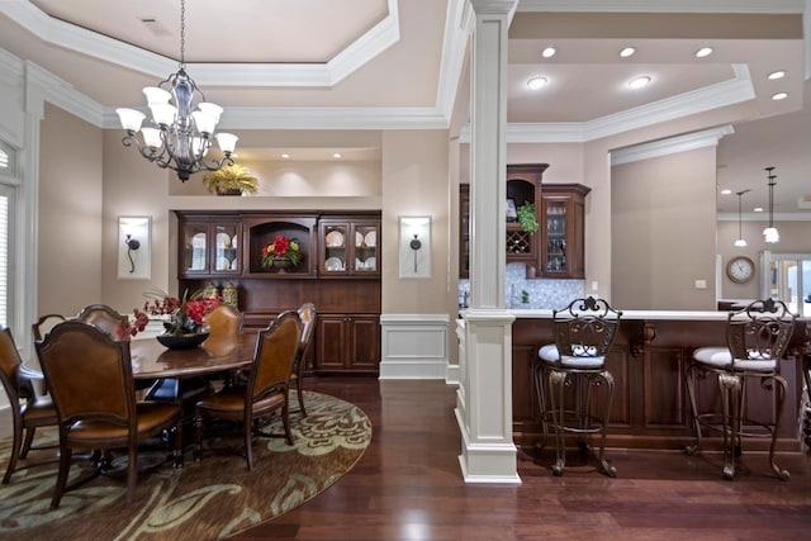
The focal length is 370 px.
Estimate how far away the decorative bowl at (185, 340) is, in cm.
281.1
